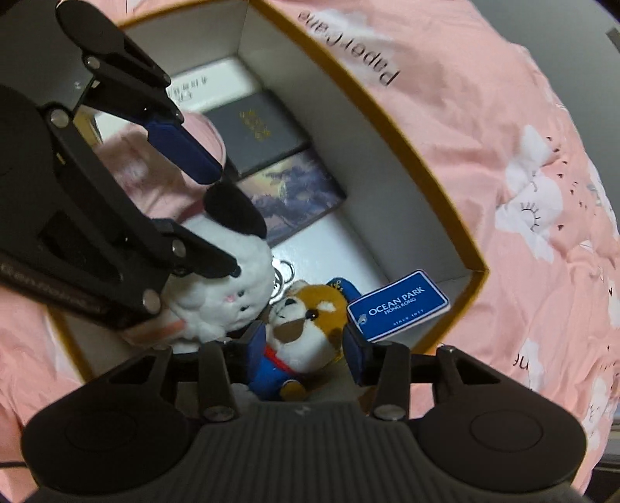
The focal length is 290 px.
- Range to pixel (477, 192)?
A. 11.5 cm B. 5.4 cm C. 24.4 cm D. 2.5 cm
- C.
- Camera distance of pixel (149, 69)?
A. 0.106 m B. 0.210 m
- A.
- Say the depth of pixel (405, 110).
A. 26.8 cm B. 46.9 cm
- A.
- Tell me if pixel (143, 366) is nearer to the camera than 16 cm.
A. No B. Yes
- B.
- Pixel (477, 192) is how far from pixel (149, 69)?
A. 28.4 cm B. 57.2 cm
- A.
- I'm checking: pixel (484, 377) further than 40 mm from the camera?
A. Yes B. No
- A.
